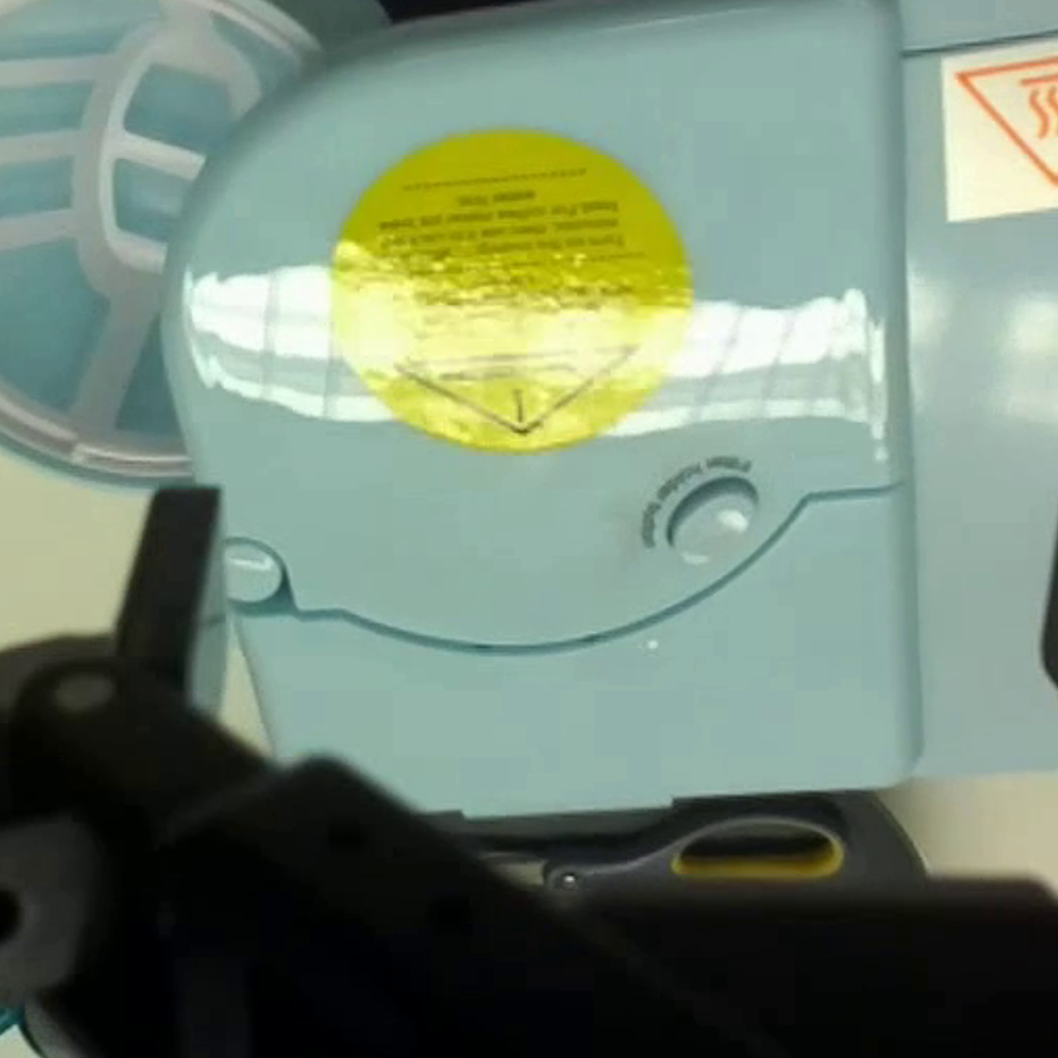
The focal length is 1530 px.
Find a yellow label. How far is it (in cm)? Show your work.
Pixel: (515, 287)
Edges: (329, 291), (691, 291)
Size in the image = 691 - 329 = 362 px
Actual size: about 6.5 cm
Depth = focal length * actual size / size in the image = 1530 * 6.5 / 362 = 27.5 cm
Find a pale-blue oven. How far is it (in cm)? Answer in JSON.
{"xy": [996, 465], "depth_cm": 29.0}
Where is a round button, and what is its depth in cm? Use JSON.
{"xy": [714, 521], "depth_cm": 29.2}
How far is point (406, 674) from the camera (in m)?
0.322
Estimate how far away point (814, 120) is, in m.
0.257
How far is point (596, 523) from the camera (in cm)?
29.7
